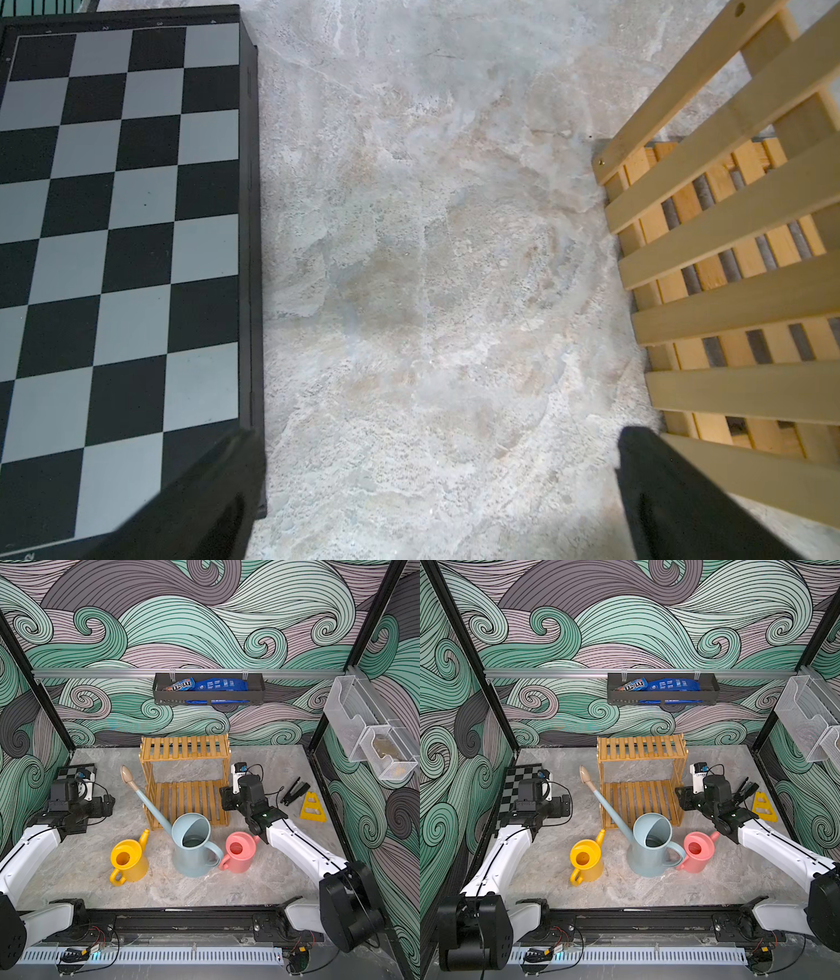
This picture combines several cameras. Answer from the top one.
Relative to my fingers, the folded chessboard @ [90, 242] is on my left.
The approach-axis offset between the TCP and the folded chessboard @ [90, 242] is 4.9 inches.
